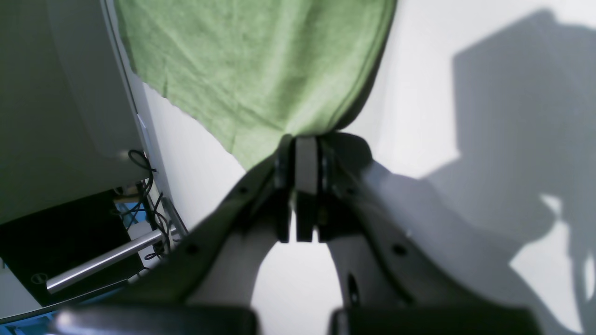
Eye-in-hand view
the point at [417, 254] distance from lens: 63 mm
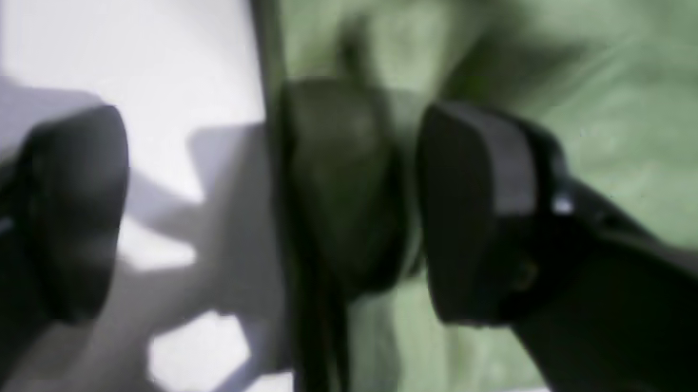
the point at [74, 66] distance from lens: 119 mm
